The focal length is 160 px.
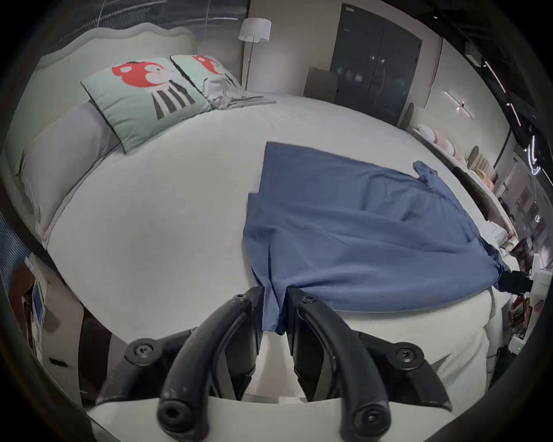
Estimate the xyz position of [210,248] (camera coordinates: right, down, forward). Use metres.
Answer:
(-0.074, 0.031, 0.172)

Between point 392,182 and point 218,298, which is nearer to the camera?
point 218,298

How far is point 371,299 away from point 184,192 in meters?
0.281

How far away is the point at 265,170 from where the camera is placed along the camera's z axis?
0.878 feet

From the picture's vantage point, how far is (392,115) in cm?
203.3

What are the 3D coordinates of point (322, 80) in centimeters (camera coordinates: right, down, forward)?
(53.4, -163.8, 139.9)

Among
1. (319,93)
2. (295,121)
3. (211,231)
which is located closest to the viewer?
(211,231)

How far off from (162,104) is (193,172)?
338 millimetres

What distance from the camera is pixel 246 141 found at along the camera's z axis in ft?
1.121

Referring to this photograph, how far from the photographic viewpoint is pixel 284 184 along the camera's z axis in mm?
248

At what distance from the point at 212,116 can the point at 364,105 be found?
282.5 centimetres

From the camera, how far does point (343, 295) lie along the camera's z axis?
0.458 feet

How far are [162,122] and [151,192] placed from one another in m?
0.303

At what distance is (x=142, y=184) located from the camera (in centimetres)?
22.4

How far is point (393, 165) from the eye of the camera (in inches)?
14.77

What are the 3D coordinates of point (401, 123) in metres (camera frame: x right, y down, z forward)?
(2.281, -1.779, 2.078)

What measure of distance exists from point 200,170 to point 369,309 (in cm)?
31.4

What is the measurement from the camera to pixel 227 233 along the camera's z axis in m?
0.186

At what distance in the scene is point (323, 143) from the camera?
380 mm

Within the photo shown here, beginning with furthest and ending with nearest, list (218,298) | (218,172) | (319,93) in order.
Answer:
(319,93) > (218,172) > (218,298)

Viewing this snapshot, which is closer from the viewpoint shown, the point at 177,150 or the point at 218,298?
the point at 218,298

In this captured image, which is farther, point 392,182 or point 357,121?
point 357,121

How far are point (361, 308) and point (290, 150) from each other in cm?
30.9
